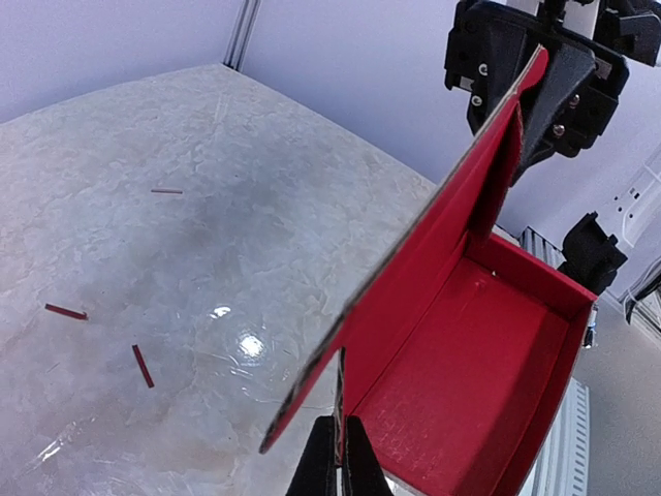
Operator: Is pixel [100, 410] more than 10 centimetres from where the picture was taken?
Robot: yes
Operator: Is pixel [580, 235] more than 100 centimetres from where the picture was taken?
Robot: no
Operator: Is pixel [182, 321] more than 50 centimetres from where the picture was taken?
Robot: no
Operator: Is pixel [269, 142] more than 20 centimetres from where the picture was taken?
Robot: yes
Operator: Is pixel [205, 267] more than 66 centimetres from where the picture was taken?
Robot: no
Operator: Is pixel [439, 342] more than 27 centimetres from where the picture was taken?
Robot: no
